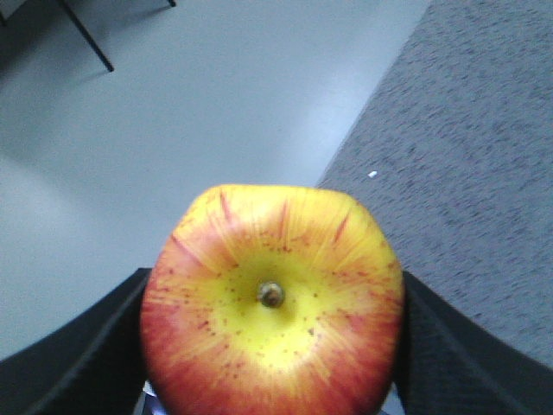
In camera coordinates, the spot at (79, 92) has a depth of 146cm.
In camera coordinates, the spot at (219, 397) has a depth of 9cm.
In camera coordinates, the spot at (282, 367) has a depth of 9cm.
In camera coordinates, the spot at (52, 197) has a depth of 131cm.
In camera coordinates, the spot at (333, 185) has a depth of 35cm.
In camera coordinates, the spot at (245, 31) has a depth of 152cm.
